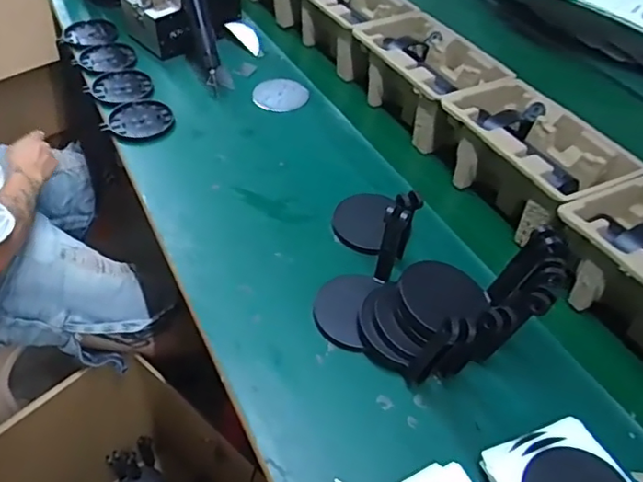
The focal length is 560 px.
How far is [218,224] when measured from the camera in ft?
2.348

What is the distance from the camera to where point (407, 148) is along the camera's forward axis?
884 mm

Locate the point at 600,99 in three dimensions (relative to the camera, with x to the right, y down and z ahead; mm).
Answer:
(558, -285, 1177)

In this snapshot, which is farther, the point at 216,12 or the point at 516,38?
the point at 516,38

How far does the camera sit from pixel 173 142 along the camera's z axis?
2.715ft

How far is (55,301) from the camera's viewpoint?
2.776 ft

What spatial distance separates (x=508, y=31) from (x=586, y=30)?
0.643ft

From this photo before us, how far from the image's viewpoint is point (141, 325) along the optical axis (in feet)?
2.882

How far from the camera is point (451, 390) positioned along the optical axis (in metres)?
0.581

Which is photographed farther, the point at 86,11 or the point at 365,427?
the point at 86,11

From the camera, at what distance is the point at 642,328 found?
2.076 feet

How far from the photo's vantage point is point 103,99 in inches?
35.15

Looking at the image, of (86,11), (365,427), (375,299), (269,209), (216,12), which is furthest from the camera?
(86,11)

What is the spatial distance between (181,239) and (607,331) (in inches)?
20.72

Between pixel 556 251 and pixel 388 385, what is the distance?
0.208 meters

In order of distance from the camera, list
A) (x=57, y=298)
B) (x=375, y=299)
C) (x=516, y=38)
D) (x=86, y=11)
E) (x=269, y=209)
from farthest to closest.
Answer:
(x=516, y=38), (x=86, y=11), (x=57, y=298), (x=269, y=209), (x=375, y=299)

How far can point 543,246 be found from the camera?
1.806ft

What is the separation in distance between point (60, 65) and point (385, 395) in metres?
1.132

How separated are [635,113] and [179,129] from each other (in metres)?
0.874

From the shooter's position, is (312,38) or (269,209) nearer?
(269,209)

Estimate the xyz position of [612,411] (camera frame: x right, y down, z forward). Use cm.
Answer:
(28.6, 16.9, 57.9)

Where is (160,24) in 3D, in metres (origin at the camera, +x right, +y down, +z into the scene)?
(-0.278, -0.374, 0.942)

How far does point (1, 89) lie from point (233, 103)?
2.005 ft
